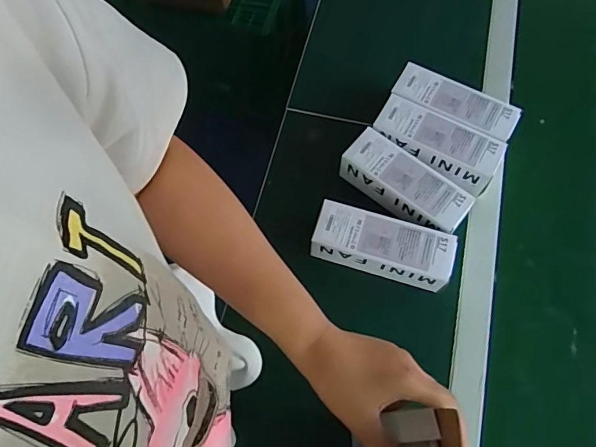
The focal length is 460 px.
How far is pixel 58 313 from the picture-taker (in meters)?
0.173

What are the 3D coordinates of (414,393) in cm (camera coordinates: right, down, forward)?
(9.4, 13.7, 36.9)

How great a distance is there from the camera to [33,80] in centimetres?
19.4

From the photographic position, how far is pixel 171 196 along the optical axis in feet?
1.220

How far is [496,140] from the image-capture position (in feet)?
2.015

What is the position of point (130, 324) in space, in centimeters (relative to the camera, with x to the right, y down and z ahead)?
(-7.2, 4.4, 19.7)

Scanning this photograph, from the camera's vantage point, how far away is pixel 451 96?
646mm

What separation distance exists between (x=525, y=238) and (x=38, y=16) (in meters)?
0.632

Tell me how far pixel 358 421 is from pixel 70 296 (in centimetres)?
26.6

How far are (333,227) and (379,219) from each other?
6.0cm

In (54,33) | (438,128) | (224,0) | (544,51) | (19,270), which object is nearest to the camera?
(19,270)

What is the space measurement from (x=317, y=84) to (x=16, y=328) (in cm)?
79.4

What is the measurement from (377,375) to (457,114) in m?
0.414

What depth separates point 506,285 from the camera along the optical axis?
630mm

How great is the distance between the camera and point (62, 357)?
17.3 centimetres

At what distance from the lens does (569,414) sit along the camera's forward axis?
1.784 feet

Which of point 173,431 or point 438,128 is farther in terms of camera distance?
point 438,128

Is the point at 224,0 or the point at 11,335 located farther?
the point at 224,0

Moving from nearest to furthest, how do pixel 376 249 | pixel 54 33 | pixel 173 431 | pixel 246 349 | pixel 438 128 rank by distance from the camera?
pixel 54 33, pixel 173 431, pixel 246 349, pixel 376 249, pixel 438 128

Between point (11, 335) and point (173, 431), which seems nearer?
point (11, 335)

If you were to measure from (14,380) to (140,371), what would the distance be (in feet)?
0.155

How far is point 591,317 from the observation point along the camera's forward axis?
57.9 centimetres

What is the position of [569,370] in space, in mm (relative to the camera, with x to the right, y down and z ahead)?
(337, 182, 565)
